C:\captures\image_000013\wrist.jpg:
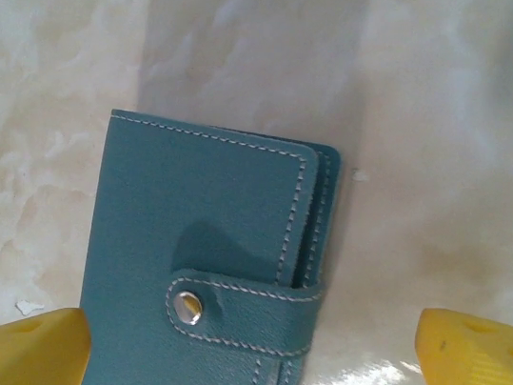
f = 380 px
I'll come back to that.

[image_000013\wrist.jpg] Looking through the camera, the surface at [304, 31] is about 11.7 cm away.
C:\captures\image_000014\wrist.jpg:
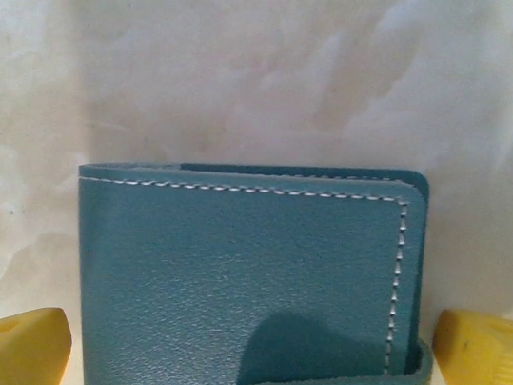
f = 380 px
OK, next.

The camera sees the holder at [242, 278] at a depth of 7.6 cm.
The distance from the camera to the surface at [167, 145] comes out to 9.3 cm.
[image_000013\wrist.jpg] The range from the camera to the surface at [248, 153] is 10.8 cm.
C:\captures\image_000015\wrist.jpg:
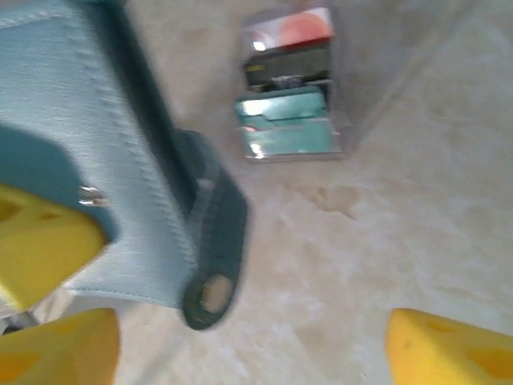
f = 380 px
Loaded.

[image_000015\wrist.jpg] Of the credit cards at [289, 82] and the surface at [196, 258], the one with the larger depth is the credit cards at [289, 82].
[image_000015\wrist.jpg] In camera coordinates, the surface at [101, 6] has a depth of 8.1 cm.
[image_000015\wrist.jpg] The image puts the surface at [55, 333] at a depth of 7.6 cm.
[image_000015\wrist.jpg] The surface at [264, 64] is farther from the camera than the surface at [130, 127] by 25.2 cm.
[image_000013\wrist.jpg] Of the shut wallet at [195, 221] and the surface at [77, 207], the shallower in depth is the shut wallet at [195, 221].
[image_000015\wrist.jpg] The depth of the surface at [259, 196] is 37.0 cm.
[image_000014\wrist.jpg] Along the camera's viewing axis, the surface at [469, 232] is 8.9 cm out.
